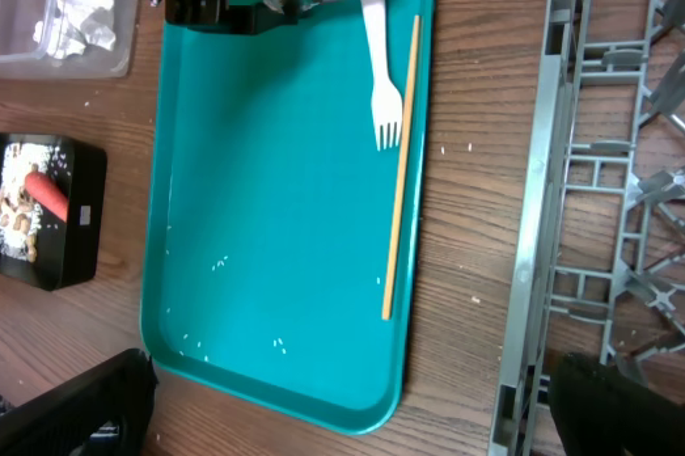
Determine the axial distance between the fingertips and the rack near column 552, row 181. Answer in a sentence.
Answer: Depth-wise, along the approach, the rack near column 552, row 181 lies in front of the fingers by 134 millimeters.
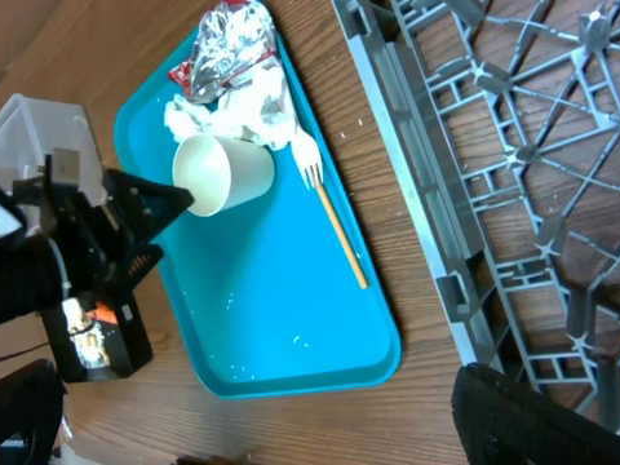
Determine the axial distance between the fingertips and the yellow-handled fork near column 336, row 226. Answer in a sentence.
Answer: Depth-wise, along the approach, the yellow-handled fork near column 336, row 226 lies in front of the fingers by 293 millimeters.
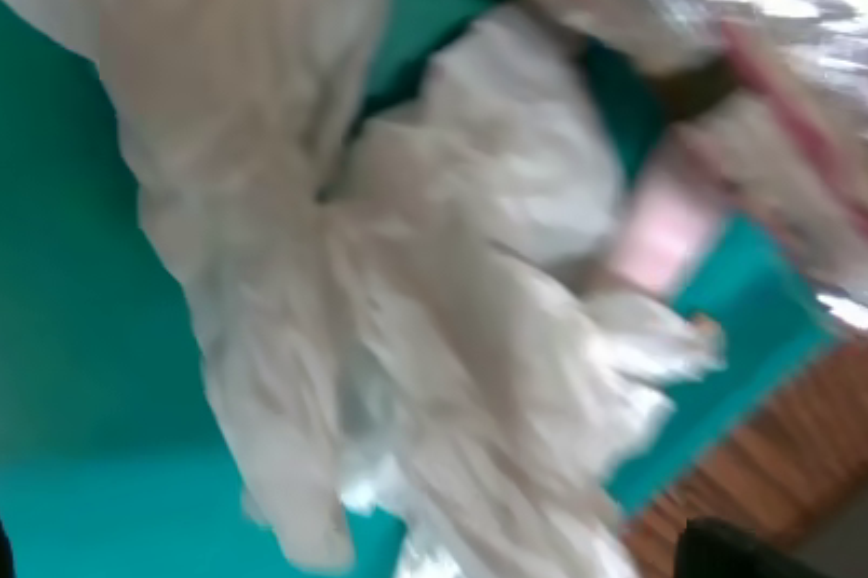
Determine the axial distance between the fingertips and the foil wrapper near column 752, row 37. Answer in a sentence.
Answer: Depth-wise, along the approach, the foil wrapper near column 752, row 37 lies in front of the fingers by 27 millimeters.
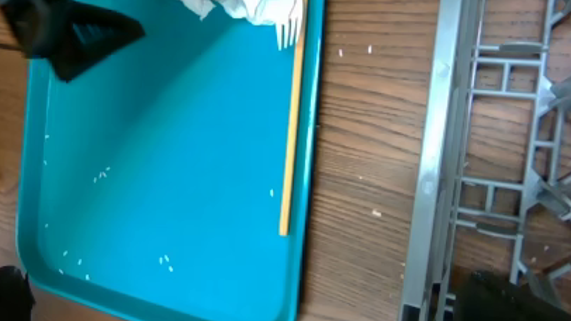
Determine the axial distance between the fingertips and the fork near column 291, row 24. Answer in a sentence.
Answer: Depth-wise, along the approach, the fork near column 291, row 24 lies in front of the fingers by 262 millimeters.
